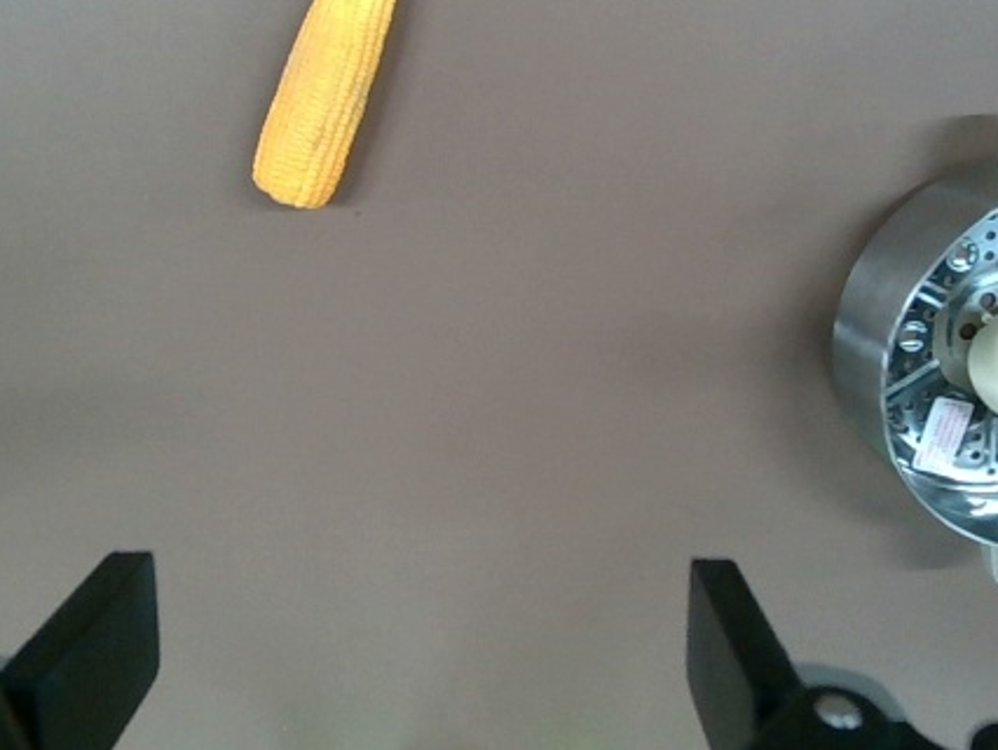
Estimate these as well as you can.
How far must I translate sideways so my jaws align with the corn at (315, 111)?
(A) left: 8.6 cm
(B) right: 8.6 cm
(A)
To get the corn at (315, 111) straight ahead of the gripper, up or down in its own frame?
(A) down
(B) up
(B)
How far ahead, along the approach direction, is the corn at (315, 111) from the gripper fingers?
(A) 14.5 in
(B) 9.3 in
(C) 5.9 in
(A)
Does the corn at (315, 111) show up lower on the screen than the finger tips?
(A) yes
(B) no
(B)
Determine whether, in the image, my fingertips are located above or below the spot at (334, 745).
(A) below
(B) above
(B)
